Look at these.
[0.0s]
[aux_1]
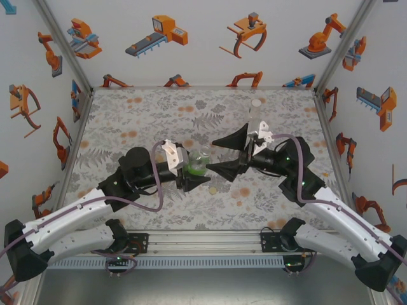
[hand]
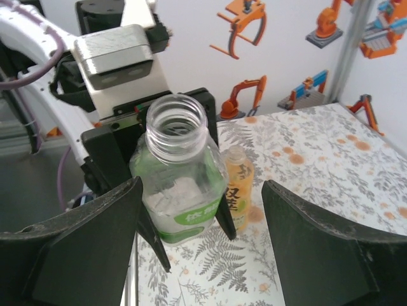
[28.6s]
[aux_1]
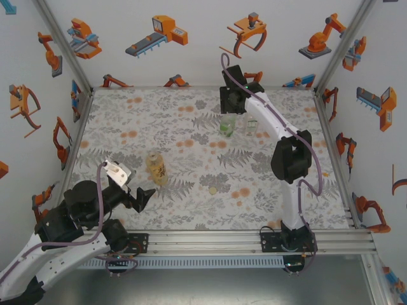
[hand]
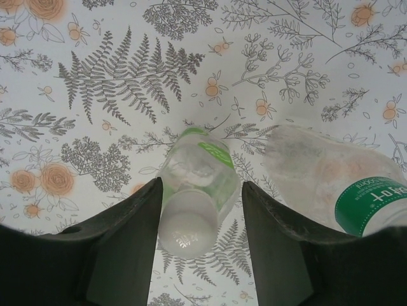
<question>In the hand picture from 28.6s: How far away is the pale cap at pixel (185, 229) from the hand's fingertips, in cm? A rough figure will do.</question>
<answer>The gap is 4 centimetres.</answer>
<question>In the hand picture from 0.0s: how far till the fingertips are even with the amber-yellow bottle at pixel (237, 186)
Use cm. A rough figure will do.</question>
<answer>14 centimetres ahead.</answer>
